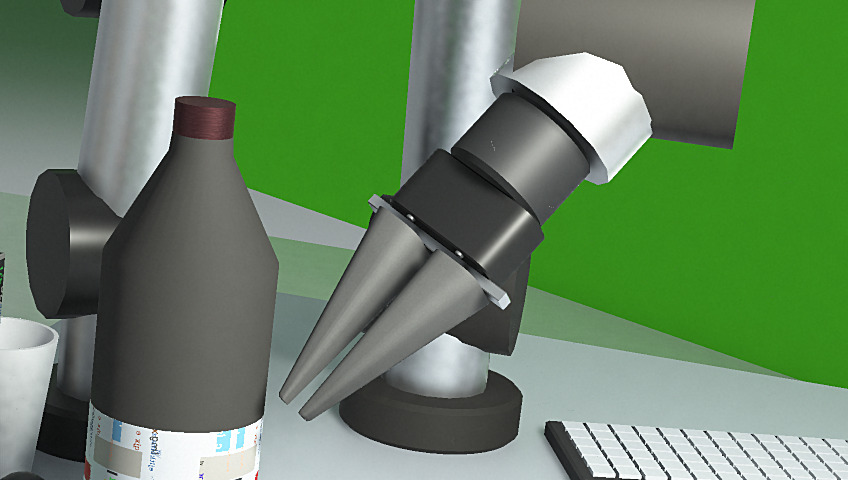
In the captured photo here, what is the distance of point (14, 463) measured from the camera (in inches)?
51.50

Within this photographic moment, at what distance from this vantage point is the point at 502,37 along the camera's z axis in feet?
4.563

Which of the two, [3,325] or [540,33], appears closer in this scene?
[540,33]

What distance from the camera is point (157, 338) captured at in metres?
0.970

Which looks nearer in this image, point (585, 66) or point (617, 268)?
point (585, 66)

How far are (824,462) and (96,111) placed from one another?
1.961ft

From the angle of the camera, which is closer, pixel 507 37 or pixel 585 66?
pixel 585 66

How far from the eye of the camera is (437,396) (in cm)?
148.4

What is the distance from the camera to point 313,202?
6248 millimetres

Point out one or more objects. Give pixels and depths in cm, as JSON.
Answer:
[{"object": "bottle", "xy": [184, 317], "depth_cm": 96.7}]

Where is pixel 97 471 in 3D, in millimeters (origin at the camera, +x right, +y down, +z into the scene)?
(-162, 115, 1002)

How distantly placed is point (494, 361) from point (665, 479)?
32.0 centimetres

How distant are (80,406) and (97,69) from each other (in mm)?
231

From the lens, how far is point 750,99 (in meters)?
5.056

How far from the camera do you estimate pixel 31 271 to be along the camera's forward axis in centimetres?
140.2

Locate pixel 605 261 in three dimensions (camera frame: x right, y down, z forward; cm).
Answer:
(48.9, 5.8, 543.3)

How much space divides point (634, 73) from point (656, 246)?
4.343m

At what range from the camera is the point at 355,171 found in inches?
240.25
